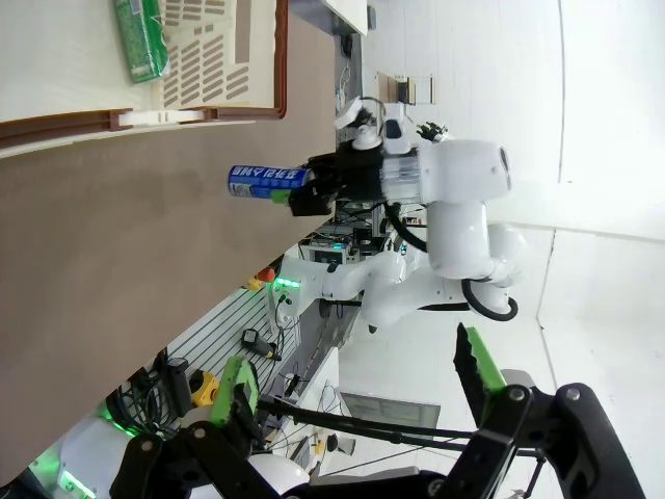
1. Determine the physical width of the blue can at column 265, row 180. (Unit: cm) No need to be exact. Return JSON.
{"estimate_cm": 5}
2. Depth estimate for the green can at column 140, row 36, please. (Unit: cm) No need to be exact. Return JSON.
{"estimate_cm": 35}
